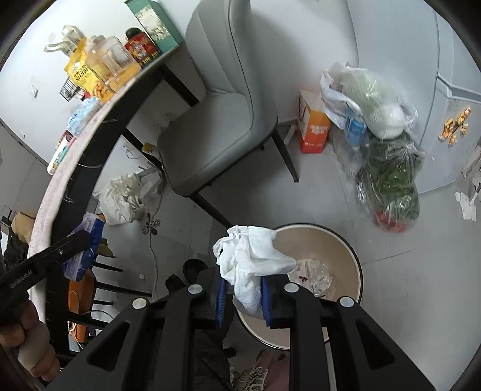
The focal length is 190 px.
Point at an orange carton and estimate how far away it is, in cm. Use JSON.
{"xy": [313, 122], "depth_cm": 72.0}
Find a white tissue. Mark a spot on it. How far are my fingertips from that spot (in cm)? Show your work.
Where the fingertips would meet: pixel (242, 257), depth ≈ 12.9 cm
White tissue: pixel (249, 255), depth ≈ 9.2 cm
Ahead = object depth - fingertip depth = 9.2 - 12.9 = -3.7 cm
Right of the fingertips ≈ 0.4 cm
Down from the fingertips ≈ -1.1 cm
Total distance = √(ahead² + right² + down²) = √((-3.7)² + 0.4² + (-1.1)²) = 3.9 cm
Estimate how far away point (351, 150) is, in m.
0.613
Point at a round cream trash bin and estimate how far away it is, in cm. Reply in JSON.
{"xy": [299, 241], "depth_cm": 37.7}
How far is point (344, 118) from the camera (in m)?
0.587
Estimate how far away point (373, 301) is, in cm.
50.1
